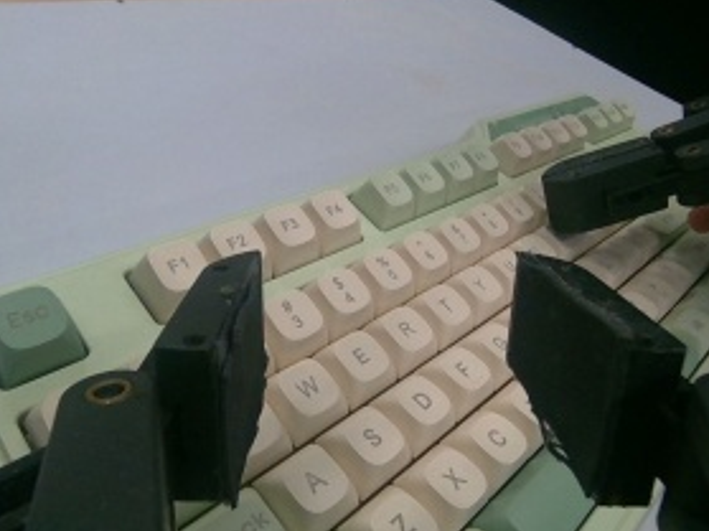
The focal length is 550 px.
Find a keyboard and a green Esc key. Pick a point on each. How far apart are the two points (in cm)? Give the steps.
Keyboard: at (410, 496), depth: about 12.3 cm
Green Esc key: at (29, 336), depth: about 11.9 cm
Gap across the image: about 9.0 cm
Depth gap = 12.3 - 11.9 = 0.4 cm
Distance = sqrt(gap across the image^2 + depth gap^2) = sqrt(9.0^2 + 0.4^2) = 9.0 cm
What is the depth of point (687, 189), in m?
0.189
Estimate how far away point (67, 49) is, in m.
0.282
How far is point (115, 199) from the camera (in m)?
0.213
